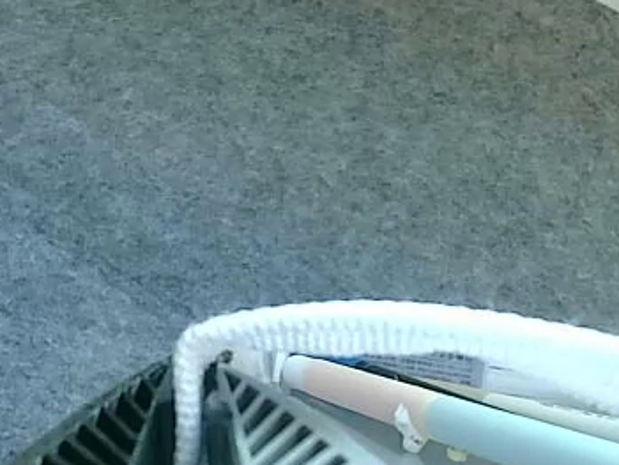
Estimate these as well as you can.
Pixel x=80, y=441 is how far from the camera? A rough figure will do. The camera is 4 inches from pixel x=80, y=441.
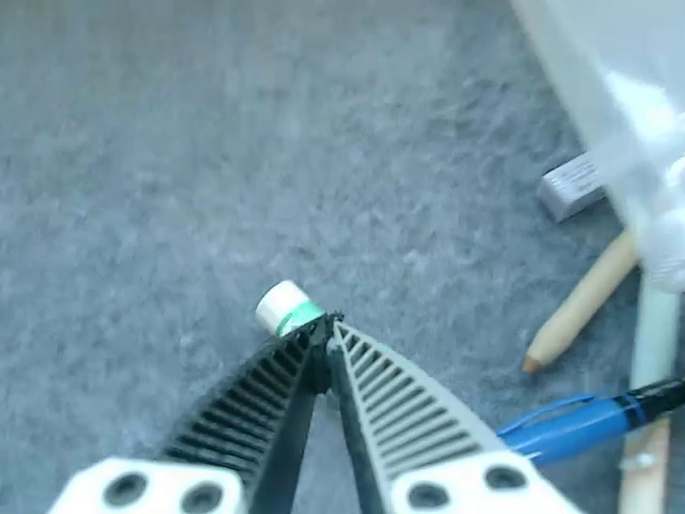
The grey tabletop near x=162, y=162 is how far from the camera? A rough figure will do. The camera is 9 inches from the grey tabletop near x=162, y=162.
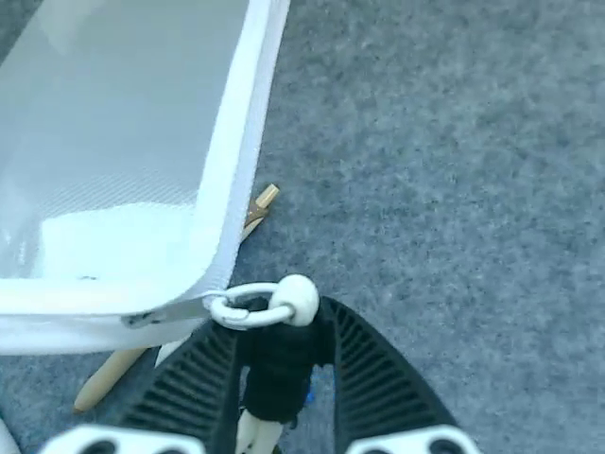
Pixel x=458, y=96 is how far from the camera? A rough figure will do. The camera is 7 inches from pixel x=458, y=96.
